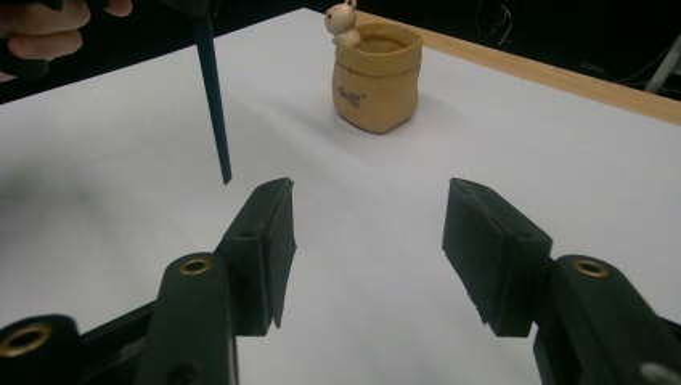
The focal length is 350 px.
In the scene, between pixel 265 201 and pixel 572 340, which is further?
pixel 265 201

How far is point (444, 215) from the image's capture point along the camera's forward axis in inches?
9.95

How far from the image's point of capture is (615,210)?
245 mm

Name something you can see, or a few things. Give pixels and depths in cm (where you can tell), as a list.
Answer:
- brush handle [214, 97]
- pot [375, 76]: 28.8 cm

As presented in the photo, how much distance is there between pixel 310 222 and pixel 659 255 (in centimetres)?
22.6

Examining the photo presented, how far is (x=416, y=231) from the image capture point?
0.800ft

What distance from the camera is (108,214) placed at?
10.68 inches

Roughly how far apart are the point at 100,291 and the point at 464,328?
22.7cm

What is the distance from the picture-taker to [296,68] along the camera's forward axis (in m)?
0.44

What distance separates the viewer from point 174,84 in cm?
42.3

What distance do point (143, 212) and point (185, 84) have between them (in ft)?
0.70

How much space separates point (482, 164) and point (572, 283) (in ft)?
0.80

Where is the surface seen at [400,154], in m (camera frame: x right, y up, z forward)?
(0.054, 0.034, 0.305)

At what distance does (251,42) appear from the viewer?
1.647ft

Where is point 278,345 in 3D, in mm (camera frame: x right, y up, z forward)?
(-34, -85, 194)

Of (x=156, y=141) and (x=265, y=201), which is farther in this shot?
(x=156, y=141)

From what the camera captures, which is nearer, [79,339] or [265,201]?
[79,339]

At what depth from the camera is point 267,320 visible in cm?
7.7
